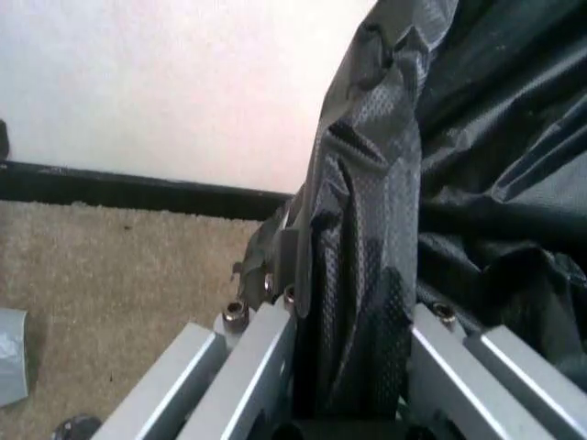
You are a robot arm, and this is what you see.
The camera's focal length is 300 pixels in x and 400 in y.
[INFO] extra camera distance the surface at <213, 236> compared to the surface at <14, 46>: 7.1 inches
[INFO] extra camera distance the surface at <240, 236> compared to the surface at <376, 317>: 17.5 inches
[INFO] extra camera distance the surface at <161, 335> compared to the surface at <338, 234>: 12.3 inches
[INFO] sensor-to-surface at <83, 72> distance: 13.9 inches
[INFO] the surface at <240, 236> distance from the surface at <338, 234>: 17.9 inches
